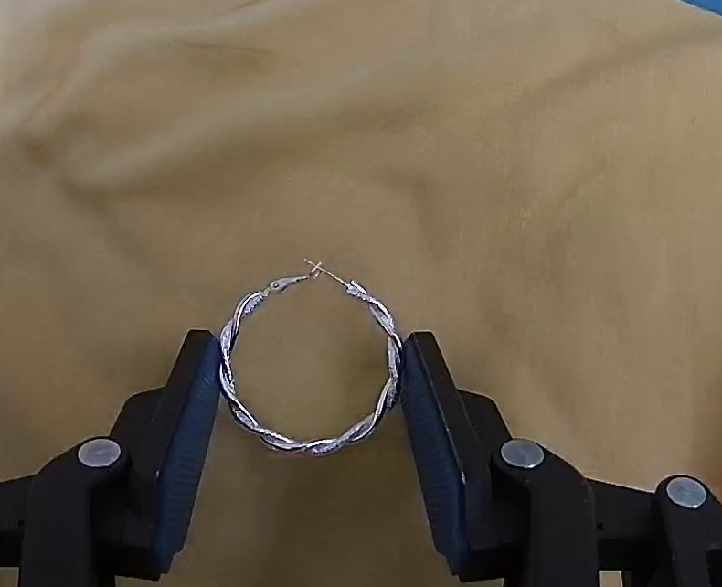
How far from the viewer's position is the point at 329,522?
12.0 cm

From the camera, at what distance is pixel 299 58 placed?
0.167m

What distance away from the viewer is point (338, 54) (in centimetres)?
16.6

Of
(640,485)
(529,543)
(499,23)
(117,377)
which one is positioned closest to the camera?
(529,543)

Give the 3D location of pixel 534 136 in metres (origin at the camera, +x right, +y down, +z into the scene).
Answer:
(0.048, -0.041, 0.146)

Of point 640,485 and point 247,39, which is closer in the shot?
point 640,485

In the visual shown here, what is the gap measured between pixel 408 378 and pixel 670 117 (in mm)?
106

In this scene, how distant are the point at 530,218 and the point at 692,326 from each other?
5.0 cm

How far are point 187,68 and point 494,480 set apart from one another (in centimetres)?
15.7

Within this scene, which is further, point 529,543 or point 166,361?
point 166,361

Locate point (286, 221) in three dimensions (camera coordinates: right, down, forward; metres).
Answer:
(-0.020, -0.019, 0.148)

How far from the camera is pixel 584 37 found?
0.508ft

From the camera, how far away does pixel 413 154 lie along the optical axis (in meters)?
0.150

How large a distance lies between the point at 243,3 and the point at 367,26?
49mm

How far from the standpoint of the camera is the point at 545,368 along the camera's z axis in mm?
124

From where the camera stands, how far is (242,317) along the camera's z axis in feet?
0.459

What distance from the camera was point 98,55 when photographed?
17.7 cm
